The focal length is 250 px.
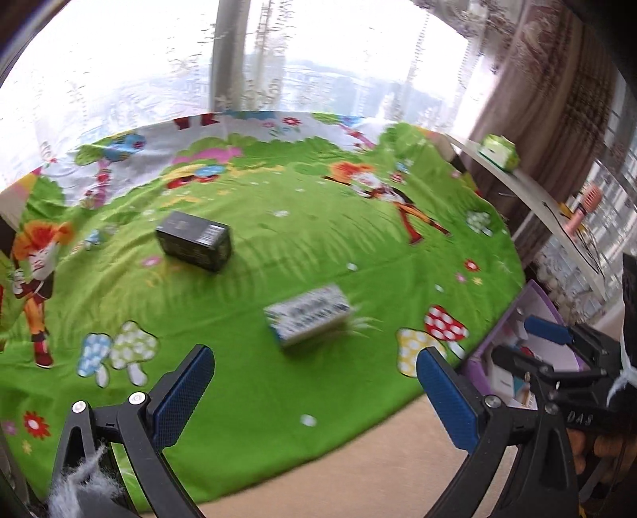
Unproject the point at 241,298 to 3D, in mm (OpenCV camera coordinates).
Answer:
(-72, 23, 238)

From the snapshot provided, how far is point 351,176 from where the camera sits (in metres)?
0.450

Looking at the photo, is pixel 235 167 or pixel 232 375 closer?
pixel 232 375

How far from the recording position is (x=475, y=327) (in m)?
0.259

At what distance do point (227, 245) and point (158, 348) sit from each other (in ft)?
0.428

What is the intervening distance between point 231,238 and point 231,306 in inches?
2.99

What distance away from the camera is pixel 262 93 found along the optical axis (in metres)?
0.466

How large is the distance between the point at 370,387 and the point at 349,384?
20 millimetres

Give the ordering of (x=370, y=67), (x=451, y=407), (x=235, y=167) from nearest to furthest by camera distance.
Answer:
(x=451, y=407), (x=235, y=167), (x=370, y=67)

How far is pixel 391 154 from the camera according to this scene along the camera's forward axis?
48.7 cm

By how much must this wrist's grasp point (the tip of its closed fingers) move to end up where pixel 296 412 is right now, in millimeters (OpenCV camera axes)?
(-14, 76, 48)

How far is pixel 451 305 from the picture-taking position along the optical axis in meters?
0.278

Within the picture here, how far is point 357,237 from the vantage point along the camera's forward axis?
1.071 feet

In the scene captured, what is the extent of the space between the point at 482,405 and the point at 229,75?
65.7cm

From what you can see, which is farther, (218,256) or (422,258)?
(422,258)

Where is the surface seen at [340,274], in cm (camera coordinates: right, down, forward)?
(3.0, -0.1, 27.9)

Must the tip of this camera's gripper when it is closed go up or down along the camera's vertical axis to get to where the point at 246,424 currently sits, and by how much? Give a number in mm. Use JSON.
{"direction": "down", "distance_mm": 83}

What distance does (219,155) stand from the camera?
1.403ft

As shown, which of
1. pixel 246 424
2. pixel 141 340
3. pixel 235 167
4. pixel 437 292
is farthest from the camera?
pixel 235 167

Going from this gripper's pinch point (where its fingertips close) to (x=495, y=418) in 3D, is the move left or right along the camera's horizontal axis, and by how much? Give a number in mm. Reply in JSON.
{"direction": "right", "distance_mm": 59}

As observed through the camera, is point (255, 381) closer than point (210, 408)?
No

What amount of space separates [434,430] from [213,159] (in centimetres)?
53.3

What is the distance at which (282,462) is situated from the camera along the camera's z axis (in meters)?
0.145

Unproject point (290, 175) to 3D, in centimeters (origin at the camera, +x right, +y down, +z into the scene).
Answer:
(-4.3, -17.8, 41.2)

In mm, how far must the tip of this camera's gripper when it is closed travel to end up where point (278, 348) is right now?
93

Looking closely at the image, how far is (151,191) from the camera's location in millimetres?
324

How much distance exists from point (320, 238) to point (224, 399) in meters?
0.219
